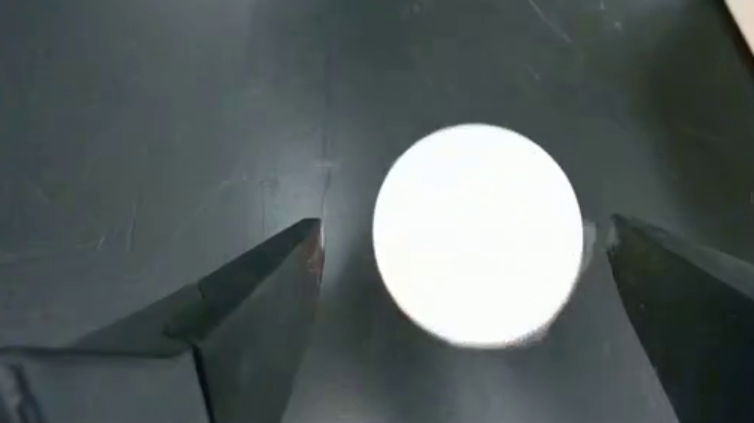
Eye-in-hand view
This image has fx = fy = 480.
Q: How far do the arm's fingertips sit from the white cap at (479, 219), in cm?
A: 1.0 centimetres
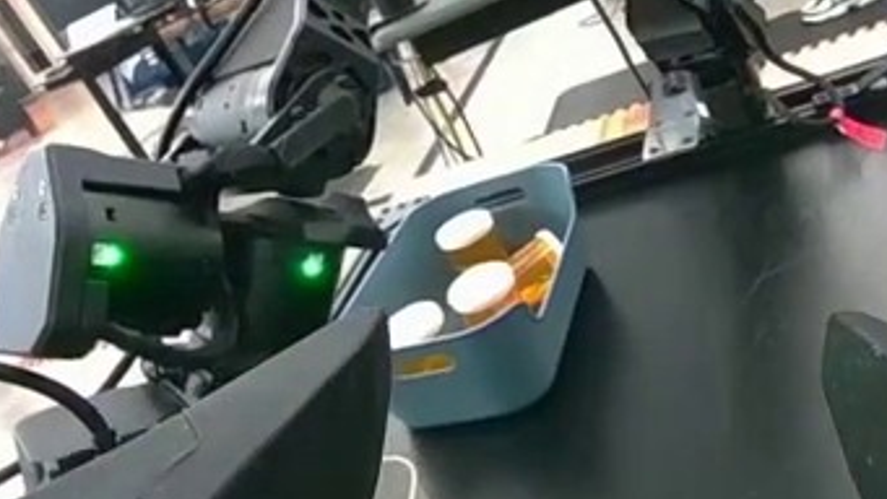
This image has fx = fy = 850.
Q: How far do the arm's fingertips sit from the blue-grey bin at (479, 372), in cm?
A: 41.2 centimetres
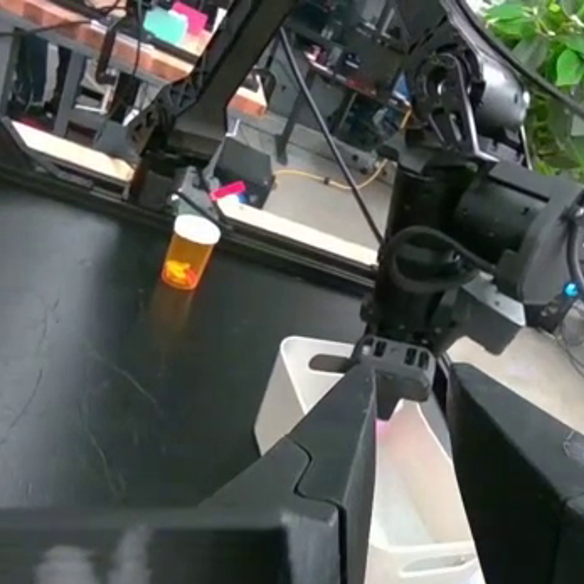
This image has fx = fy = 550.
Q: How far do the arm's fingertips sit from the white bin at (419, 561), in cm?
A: 25.3 centimetres
